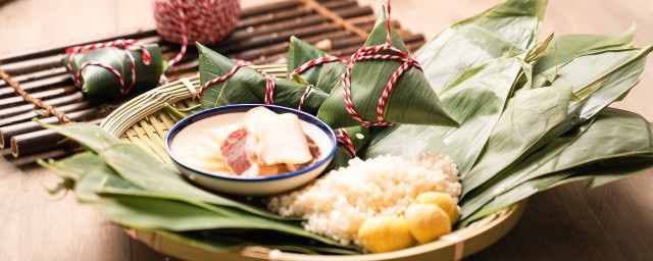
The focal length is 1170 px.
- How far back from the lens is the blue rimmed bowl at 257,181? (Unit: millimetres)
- 755 mm
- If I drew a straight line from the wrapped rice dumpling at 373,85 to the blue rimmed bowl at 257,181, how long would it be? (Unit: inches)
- 4.9 in
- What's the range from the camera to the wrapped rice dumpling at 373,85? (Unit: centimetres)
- 82.6 cm
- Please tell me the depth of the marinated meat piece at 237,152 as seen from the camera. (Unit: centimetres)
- 78.3 cm
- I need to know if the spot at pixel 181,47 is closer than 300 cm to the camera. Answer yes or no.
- yes
